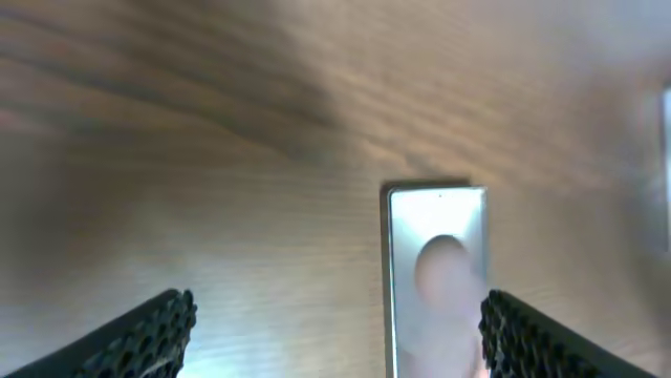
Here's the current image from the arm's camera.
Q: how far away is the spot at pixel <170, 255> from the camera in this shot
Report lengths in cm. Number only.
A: 14.8
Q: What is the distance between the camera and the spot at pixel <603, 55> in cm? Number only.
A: 36.9
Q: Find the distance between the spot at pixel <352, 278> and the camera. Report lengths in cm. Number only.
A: 19.3
